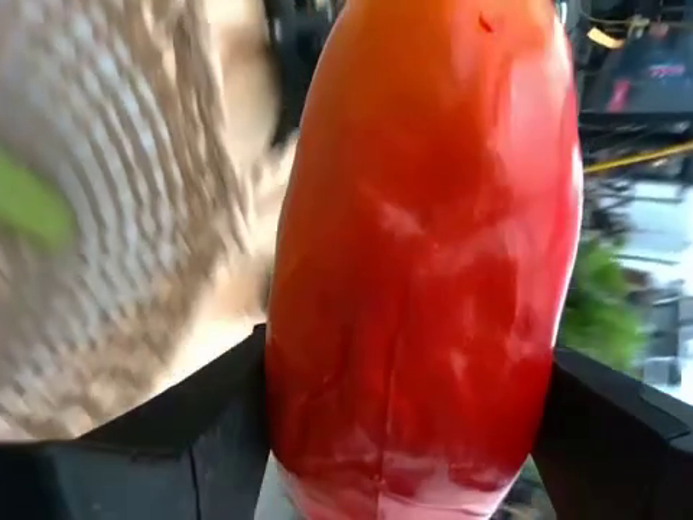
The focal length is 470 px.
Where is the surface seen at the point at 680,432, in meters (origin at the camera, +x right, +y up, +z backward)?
(0.043, -0.022, -0.059)

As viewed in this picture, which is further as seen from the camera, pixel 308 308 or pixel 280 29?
pixel 280 29

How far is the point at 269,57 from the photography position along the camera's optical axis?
20.91 inches

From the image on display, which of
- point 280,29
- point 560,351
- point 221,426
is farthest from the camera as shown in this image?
point 280,29

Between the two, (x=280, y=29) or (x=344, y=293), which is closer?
(x=344, y=293)

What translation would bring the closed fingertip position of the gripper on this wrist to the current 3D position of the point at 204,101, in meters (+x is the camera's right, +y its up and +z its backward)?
(-0.085, 0.099, -0.132)

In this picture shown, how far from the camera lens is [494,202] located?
7.1cm

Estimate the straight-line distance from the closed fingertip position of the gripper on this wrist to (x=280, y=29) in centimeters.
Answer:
50.2

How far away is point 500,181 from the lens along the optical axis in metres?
0.070

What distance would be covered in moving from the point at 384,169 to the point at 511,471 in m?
0.057

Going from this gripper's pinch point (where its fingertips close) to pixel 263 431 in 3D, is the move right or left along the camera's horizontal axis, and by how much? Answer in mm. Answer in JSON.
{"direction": "left", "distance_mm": 28}

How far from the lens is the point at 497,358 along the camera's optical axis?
75 millimetres

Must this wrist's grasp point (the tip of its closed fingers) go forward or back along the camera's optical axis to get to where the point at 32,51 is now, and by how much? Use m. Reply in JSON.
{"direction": "forward", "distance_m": 0.186}

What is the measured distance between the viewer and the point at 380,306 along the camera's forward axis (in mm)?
74

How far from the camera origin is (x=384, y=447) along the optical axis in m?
0.077

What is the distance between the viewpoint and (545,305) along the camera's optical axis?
0.076 meters

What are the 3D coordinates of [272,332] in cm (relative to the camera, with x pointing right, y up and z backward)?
(-1.3, -1.3, -8.4)

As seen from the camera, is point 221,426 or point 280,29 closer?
point 221,426

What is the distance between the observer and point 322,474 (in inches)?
3.23

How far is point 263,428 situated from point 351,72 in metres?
0.063

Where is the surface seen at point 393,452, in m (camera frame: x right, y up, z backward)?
(0.008, -0.032, -0.078)

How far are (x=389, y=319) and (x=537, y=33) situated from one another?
49mm

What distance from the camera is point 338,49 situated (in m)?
0.075

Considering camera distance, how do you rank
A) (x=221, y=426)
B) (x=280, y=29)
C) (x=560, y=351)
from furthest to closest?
(x=280, y=29) → (x=560, y=351) → (x=221, y=426)

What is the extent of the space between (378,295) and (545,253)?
2.7cm

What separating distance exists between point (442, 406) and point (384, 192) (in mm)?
35
